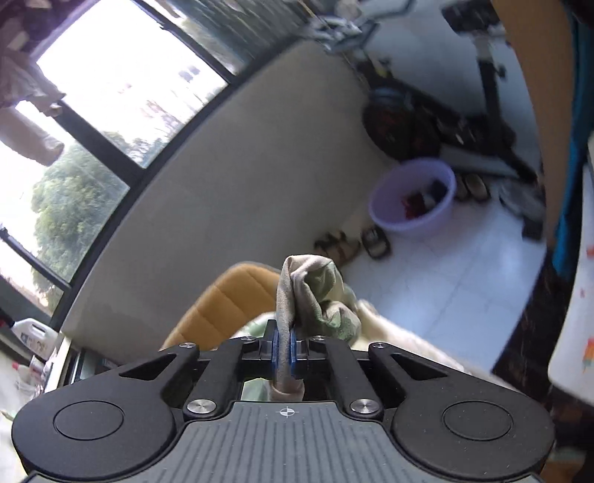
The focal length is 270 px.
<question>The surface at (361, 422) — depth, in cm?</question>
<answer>Maybe 5.2 cm.</answer>
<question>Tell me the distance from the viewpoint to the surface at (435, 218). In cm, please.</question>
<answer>Maybe 103.7 cm.</answer>
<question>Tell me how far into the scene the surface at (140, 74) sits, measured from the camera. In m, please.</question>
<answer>Approximately 1.119 m.</answer>
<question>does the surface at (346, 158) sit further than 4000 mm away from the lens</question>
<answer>No.</answer>
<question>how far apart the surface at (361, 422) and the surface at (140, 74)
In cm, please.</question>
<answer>About 166.0 cm, straight-line.</answer>
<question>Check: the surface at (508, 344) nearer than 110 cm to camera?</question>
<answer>Yes.</answer>
